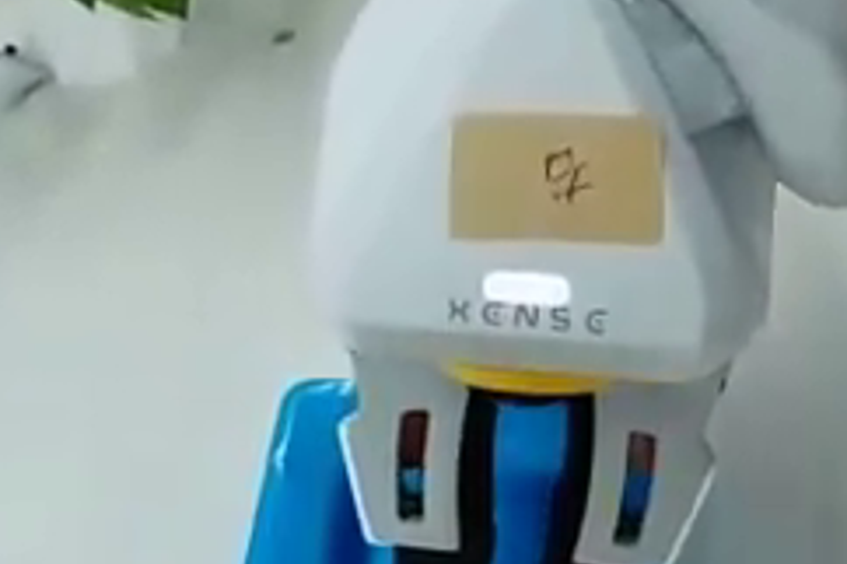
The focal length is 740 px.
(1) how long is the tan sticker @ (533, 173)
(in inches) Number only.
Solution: 1.0
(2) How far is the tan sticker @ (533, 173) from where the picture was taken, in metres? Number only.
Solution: 0.088
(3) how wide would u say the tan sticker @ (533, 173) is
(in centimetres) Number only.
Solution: 1.5
